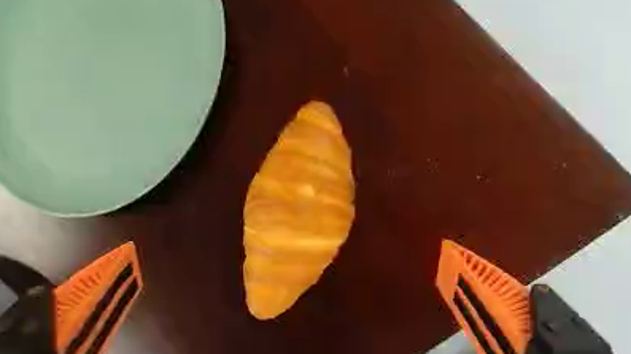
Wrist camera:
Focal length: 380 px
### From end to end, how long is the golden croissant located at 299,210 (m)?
0.121 m

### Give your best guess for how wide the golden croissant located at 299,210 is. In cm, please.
6.9 cm

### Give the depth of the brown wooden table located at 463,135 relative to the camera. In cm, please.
24.2 cm

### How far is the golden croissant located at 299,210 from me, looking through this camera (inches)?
8.7 in

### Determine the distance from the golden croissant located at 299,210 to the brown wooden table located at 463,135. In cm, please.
11.6 cm

